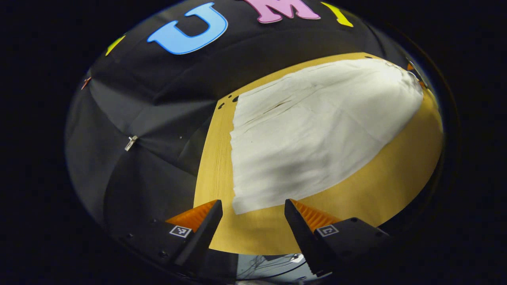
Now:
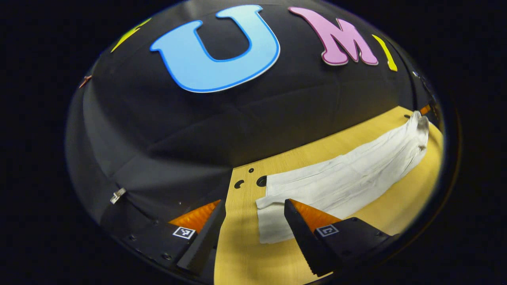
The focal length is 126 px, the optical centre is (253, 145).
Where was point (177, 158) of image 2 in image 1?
[176, 101]
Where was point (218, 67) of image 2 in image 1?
[192, 40]
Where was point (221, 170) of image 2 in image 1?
[209, 102]
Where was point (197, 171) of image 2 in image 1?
[192, 107]
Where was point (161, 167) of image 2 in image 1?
[165, 111]
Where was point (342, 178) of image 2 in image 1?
[287, 84]
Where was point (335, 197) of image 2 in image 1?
[279, 93]
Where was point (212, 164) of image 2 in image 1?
[202, 99]
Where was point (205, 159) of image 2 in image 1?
[196, 96]
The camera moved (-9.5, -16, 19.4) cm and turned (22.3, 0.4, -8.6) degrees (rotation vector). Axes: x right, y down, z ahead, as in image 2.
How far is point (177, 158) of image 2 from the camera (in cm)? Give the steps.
In image 1: (176, 101)
Lens distortion: too large to triangulate
Depth by eye ≈ 44.4 cm
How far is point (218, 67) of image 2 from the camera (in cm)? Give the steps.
In image 1: (192, 40)
Lens distortion: too large to triangulate
Depth by eye ≈ 26.1 cm
